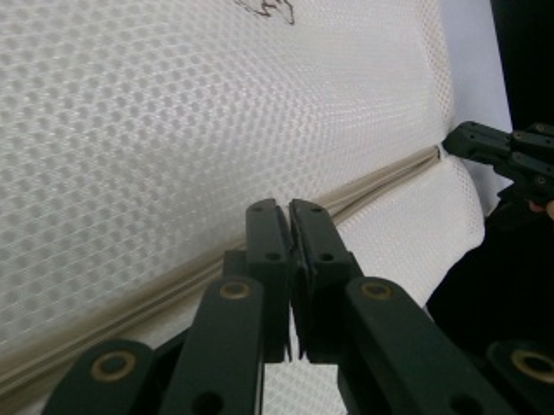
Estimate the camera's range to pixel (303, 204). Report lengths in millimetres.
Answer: Pixel (303, 204) sits about 108 mm away.
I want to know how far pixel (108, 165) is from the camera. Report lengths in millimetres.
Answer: Around 104 mm.
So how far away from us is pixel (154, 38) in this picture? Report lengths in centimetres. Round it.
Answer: Somewhere near 12 cm.
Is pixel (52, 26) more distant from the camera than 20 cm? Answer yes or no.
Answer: no
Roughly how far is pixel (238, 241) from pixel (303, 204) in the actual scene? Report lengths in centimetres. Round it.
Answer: Straight line: 3 cm.
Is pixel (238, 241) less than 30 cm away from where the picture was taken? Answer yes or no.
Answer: yes
